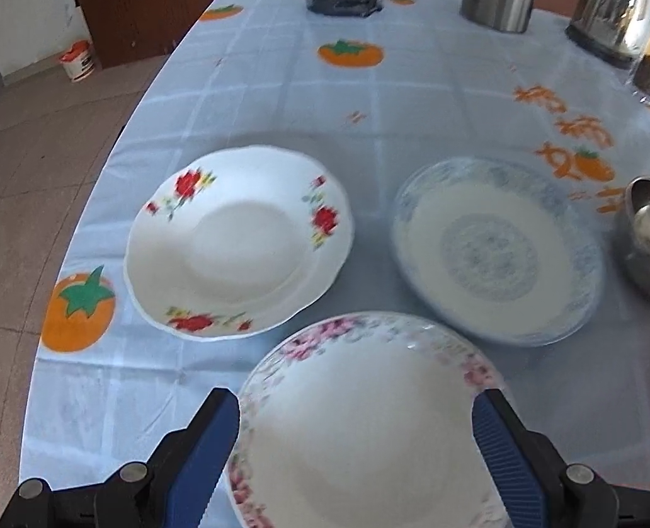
* **pixel (322,147) depth from viewpoint:** 14.6 inches
* **pixel (635,120) depth from viewpoint:** 16.4 inches
* **pixel (313,310) z distance from camera:** 10.9 inches
* **camera depth of pixel (211,85):** 17.8 inches
